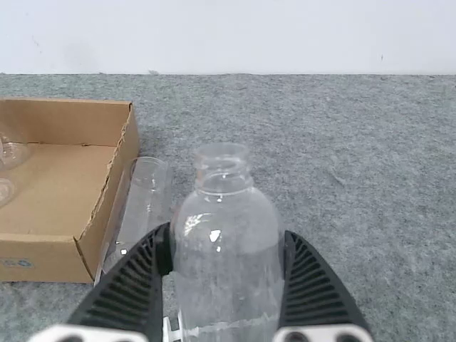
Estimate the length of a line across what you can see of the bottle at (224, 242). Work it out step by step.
Real size ≈ 4.1 cm
Edges: (172, 242), (282, 242)
Size in pixels = 282 - 172 = 110 px
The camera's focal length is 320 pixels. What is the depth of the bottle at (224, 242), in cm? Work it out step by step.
Depth = focal length × real size / size in pixels = 320 × 4.1 / 110 = 11.9 cm
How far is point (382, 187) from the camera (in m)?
0.326
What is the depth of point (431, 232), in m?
0.288
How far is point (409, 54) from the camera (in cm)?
49.2
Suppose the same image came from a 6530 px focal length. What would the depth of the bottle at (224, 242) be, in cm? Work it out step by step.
Depth = focal length × real size / size in pixels = 6530 × 4.1 / 110 = 243.4 cm
